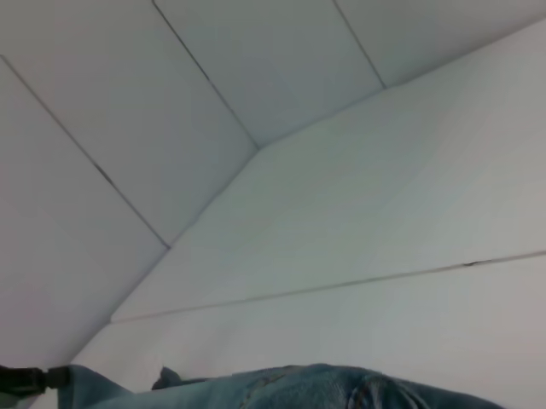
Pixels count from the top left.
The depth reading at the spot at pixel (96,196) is thirty-eight inches.
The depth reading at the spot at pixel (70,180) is thirty-six inches.
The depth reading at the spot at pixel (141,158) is forty-one inches.
